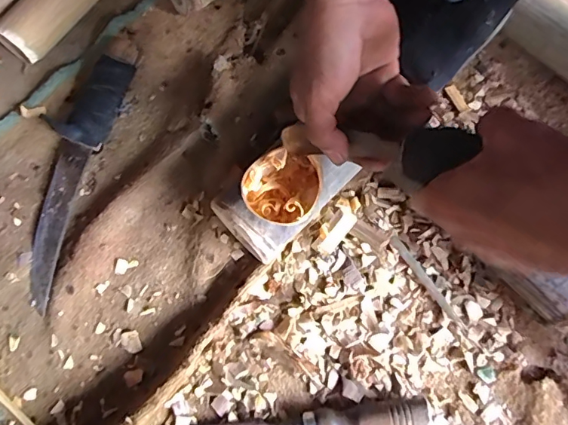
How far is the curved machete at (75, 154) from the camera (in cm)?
49.3
